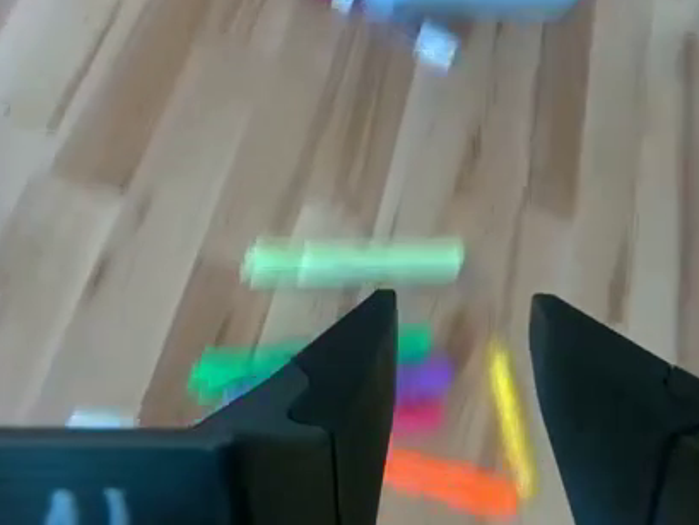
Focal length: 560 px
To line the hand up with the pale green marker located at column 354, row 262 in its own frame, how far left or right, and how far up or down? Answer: 5 cm to the left, then 7 cm down
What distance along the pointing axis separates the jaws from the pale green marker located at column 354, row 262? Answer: 19 cm
